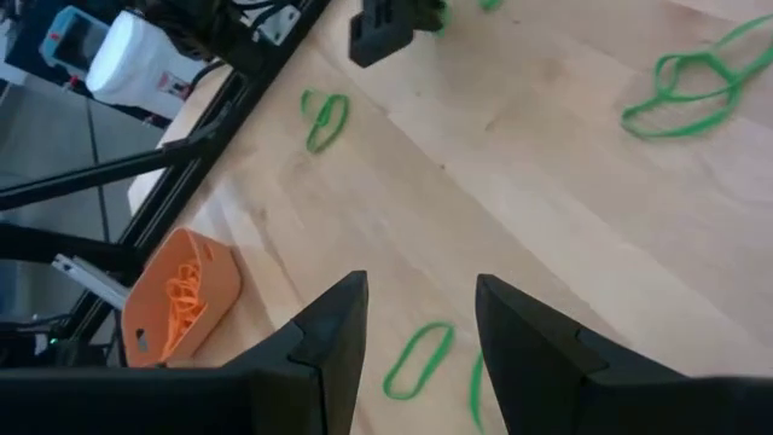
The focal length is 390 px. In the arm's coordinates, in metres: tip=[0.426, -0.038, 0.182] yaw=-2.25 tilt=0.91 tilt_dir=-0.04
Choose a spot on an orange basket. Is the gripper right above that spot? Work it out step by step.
Orange basket: pixel (189, 243)
Spot straight below the gripper: (581, 324)
Error right in the image: about -0.392 m
Error up in the image: about 0.100 m
Image right, in the arm's axes = (cos(yaw), sin(yaw)) = (cos(-2.25), sin(-2.25)) = (-0.628, -0.778)
Image up, in the arm's axes = (-sin(yaw), cos(yaw)) = (0.778, -0.628)
Move = error right * image right + error up * image up = -0.392 * (-0.628, -0.778) + 0.100 * (0.778, -0.628) = (0.324, 0.242) m
Target = tip + move = (0.426, -0.038) + (0.324, 0.242) = (0.750, 0.204) m
Distance to move = sqrt(0.324^2 + 0.242^2) = 0.404 m
Lined up (within 0.02 m)? 0.404 >= 0.02, so no
